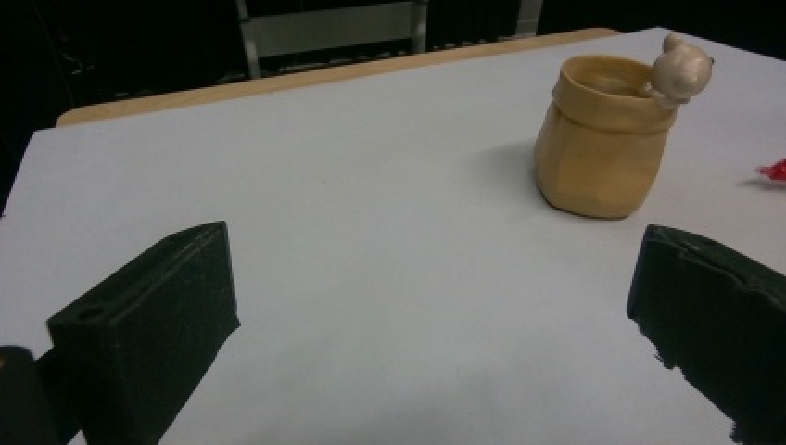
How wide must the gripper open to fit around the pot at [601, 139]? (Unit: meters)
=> 0.069 m
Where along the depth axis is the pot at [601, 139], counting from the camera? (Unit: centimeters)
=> 22.8 cm
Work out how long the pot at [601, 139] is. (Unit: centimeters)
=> 11.1 cm
